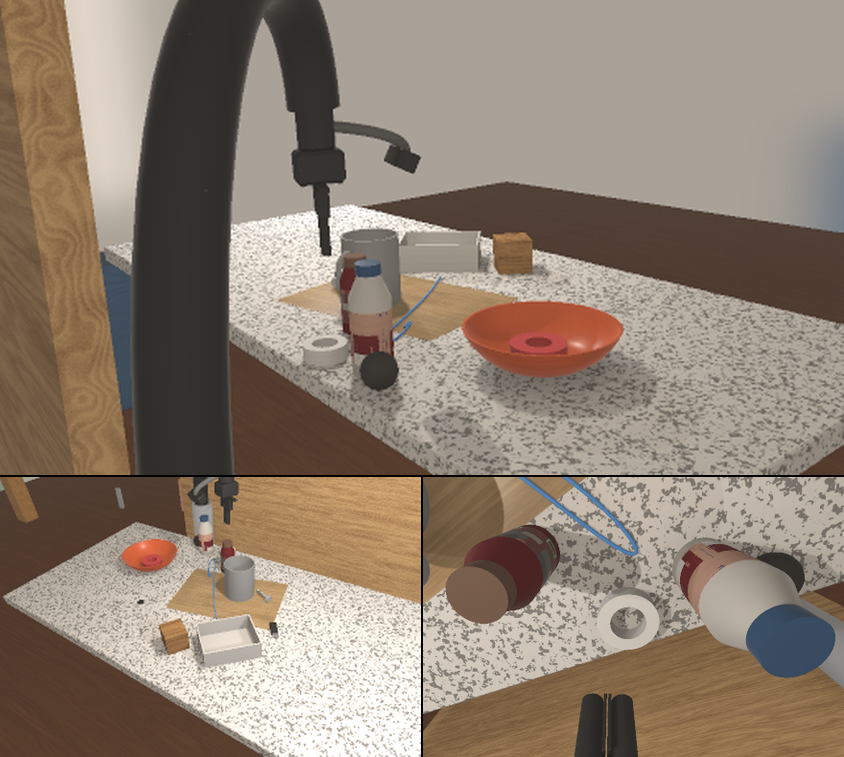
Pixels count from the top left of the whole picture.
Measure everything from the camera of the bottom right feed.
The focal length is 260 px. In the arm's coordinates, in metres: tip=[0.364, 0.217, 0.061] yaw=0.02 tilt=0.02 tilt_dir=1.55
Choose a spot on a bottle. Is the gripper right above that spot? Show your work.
Bottle: at (503, 574)
Where the gripper would land: (609, 611)
Gap right in the picture ≈ -0.054 m
Gap up in the picture ≈ 0.055 m
Picture right, in the arm's axes = (cos(yaw), sin(yaw)) = (cos(0.02), sin(0.02)) = (1.000, 0.020)
Picture up, in the arm's axes = (-sin(yaw), cos(yaw)) = (-0.020, 1.000)
Move = gap right × picture right + gap up × picture up = -0.054 × (1.000, 0.020) + 0.055 × (-0.020, 1.000) = (-0.055, 0.054) m
New position = tip + move = (0.364, 0.217) + (-0.055, 0.054) = (0.309, 0.271) m
Length of the move = √((-0.055)² + 0.054²) = 0.077 m
Lined up (within 0.02 m)? 0.077 ≥ 0.02, so no
